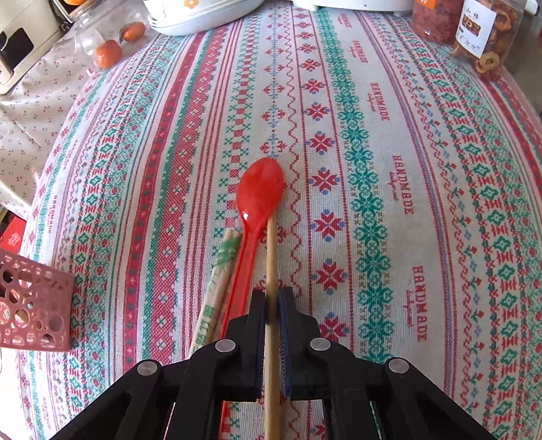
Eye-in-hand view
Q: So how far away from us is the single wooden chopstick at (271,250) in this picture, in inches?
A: It's about 5.2 inches away.
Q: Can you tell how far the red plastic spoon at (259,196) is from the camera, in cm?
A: The camera is 13.8 centimetres from the red plastic spoon at (259,196).
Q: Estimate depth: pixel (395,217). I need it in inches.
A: Approximately 5.1 inches.
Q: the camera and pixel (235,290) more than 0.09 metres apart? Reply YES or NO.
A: YES.
